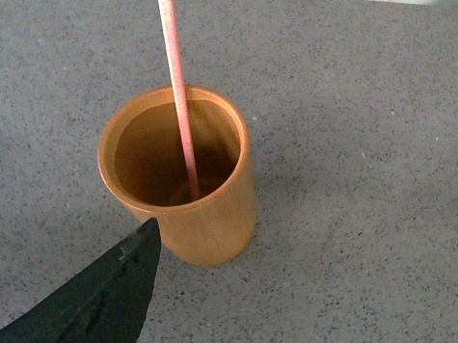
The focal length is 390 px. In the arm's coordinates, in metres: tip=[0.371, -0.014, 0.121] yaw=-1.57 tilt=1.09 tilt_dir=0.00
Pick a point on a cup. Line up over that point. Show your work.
Cup: at (205, 230)
Where the gripper would land: (286, 331)
Gap right in the picture ≈ -0.050 m
Gap up in the picture ≈ 0.042 m
Picture right, in the arm's axes = (cos(yaw), sin(yaw)) = (cos(-1.57), sin(-1.57)) = (0.001, -1.000)
Picture up, in the arm's axes = (-sin(yaw), cos(yaw)) = (1.000, 0.001)
Move = gap right × picture right + gap up × picture up = -0.050 × (0.001, -1.000) + 0.042 × (1.000, 0.001) = (0.042, 0.050) m
New position = tip + move = (0.371, -0.014) + (0.042, 0.050) = (0.413, 0.036) m
Length of the move = √(0.042² + 0.050²) = 0.065 m
Lined up to begin with (within 0.02 m)? 0.065 ≥ 0.02, so no
